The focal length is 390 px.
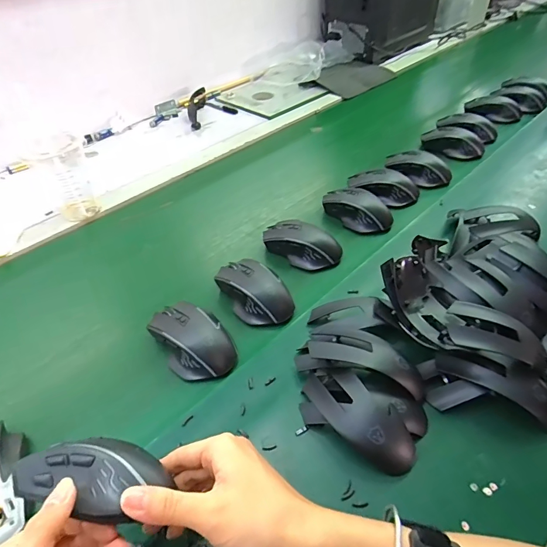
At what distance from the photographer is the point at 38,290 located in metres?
0.623

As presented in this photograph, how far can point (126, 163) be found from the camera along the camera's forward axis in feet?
2.641

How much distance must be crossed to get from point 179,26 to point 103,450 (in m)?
0.933

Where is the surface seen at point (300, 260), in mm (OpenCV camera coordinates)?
(38, -18, 552)

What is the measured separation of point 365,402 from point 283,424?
8.4 cm

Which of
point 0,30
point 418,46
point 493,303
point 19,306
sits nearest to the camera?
point 493,303

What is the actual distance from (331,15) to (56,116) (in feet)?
2.710

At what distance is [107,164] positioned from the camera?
796mm

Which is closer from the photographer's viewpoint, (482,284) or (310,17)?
(482,284)

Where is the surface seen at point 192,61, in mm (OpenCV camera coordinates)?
(-202, -528, 970)

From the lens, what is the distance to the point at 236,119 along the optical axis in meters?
0.926

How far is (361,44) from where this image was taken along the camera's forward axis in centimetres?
112.7

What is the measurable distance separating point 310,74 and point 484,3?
782 millimetres

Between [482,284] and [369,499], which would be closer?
[369,499]

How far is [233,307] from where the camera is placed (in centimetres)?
49.4

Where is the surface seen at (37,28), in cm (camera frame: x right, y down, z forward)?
(-44.0, -45.6, 72.7)

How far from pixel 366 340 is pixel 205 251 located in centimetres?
31.9

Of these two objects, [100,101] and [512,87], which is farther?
[512,87]

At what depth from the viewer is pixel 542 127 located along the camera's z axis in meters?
0.833

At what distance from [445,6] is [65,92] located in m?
1.317

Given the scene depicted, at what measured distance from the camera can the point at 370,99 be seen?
3.449ft

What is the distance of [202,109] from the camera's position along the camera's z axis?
0.981m

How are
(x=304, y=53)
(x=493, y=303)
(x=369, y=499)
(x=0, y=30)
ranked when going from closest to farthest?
(x=369, y=499)
(x=493, y=303)
(x=0, y=30)
(x=304, y=53)
